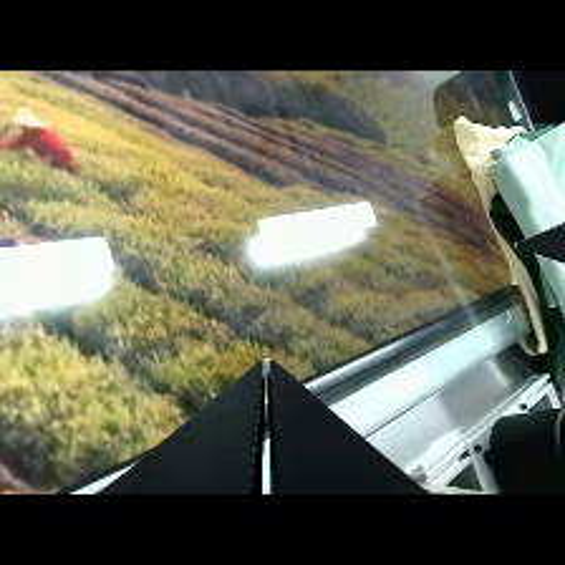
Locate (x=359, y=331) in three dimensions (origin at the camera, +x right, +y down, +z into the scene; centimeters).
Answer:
(9.3, 3.8, 58.5)

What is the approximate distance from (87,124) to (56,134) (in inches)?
1.09

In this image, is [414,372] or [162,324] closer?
[162,324]

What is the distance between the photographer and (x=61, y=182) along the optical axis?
40.5cm

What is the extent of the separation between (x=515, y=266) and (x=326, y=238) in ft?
1.210

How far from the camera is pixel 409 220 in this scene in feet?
2.308

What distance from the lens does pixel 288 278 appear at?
1.746 ft

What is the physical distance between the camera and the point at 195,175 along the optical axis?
49.2 cm

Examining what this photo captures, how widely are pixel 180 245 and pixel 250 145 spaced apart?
0.144 m

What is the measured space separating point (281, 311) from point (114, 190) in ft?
0.567

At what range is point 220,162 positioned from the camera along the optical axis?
20.32 inches

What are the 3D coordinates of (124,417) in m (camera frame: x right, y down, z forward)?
(-0.088, 0.080, 0.386)

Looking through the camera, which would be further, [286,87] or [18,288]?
[286,87]

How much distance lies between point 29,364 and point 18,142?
0.478 ft

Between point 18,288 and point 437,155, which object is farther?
point 437,155

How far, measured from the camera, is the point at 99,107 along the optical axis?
0.443 m

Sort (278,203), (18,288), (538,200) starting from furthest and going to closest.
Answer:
(538,200), (278,203), (18,288)

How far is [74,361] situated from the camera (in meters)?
0.373

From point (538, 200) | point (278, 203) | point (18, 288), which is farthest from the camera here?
point (538, 200)

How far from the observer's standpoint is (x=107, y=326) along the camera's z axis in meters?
0.396

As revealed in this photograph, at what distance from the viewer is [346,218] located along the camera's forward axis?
2.029 ft

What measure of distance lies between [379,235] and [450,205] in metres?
0.182

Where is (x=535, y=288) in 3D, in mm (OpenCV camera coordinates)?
(374, -5, 830)
